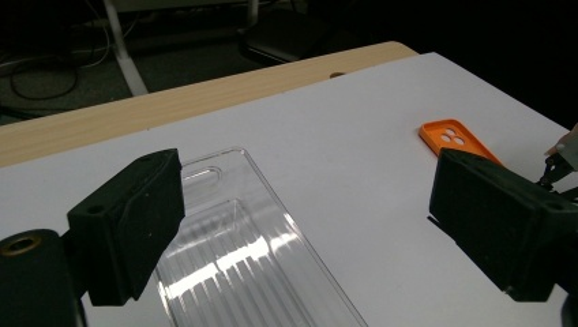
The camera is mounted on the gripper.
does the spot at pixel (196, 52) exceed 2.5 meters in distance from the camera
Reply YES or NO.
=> NO
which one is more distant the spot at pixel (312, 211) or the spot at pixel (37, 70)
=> the spot at pixel (37, 70)
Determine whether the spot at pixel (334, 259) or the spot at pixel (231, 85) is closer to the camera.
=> the spot at pixel (334, 259)
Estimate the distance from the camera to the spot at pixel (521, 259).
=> 0.07 meters
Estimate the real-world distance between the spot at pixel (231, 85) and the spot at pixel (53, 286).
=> 0.46 meters
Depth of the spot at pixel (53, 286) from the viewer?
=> 0.05 meters
